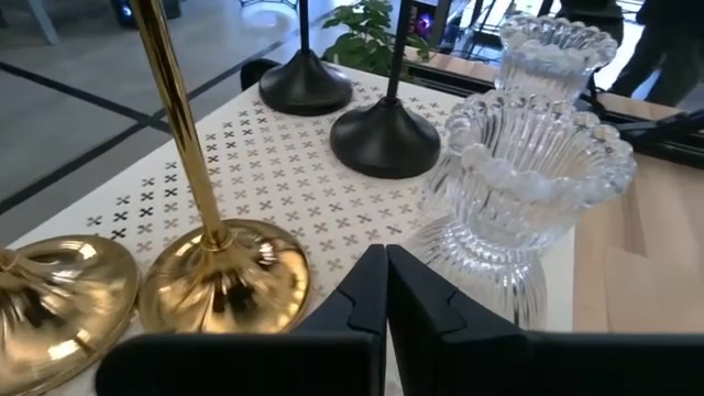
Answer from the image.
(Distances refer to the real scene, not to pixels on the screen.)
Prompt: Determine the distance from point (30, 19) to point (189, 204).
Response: 150.5 in

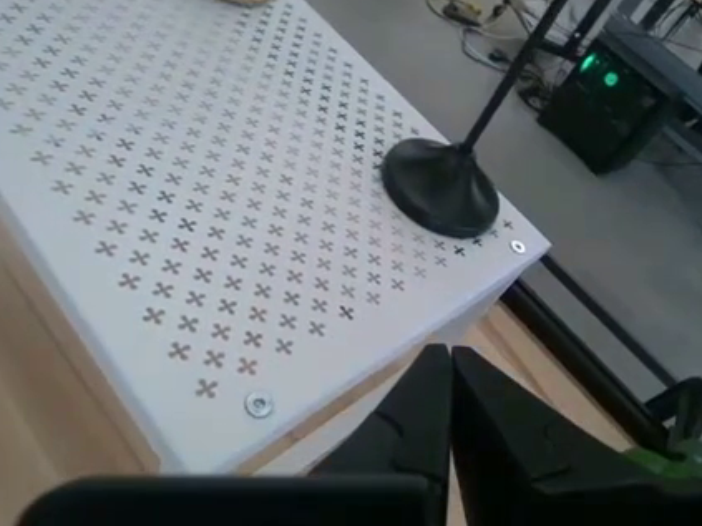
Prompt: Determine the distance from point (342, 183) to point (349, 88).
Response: 3.5 in

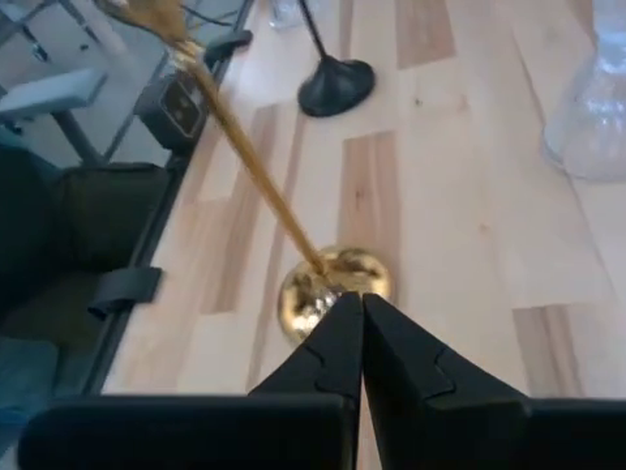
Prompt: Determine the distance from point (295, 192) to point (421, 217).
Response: 3.7 in

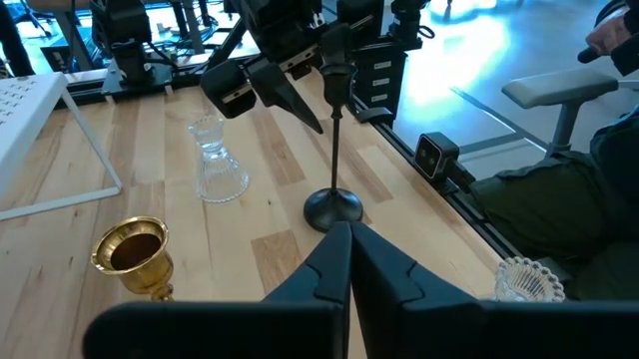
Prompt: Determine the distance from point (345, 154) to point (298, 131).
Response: 3.9 in

